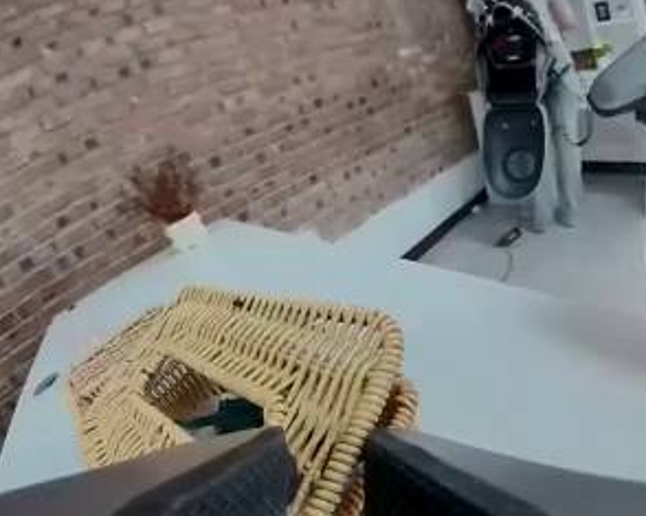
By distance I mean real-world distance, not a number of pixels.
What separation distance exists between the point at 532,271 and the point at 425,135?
98.6 cm

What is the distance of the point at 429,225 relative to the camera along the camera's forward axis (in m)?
1.949

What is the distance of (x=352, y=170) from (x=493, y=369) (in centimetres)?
143.7

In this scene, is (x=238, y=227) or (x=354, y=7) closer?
(x=238, y=227)

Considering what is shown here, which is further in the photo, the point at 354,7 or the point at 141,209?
the point at 354,7

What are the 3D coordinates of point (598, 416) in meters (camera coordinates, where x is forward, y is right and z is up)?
(0.166, 0.180, -0.102)

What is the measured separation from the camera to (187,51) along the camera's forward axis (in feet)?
3.428

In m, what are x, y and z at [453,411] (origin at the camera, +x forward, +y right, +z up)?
(0.218, 0.095, -0.111)

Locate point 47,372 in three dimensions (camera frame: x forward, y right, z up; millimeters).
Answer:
(503, -525, -216)

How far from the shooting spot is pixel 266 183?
1.322 m

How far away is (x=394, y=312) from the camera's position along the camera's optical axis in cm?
34.1

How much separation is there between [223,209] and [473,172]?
5.749 ft

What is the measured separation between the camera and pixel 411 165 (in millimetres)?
1823

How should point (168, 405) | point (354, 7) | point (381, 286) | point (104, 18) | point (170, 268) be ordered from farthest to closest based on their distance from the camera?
point (354, 7) > point (104, 18) > point (170, 268) > point (381, 286) > point (168, 405)

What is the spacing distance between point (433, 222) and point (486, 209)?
446 mm

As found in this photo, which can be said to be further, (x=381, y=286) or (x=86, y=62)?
(x=86, y=62)

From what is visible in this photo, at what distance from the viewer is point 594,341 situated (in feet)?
0.702

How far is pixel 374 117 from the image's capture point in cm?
160.9

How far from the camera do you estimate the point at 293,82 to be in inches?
51.84

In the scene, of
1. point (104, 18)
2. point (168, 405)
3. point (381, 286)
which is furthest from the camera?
point (104, 18)

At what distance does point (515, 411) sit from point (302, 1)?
1.663 m

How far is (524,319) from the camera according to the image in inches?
10.44

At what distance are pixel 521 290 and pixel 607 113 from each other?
17.8cm
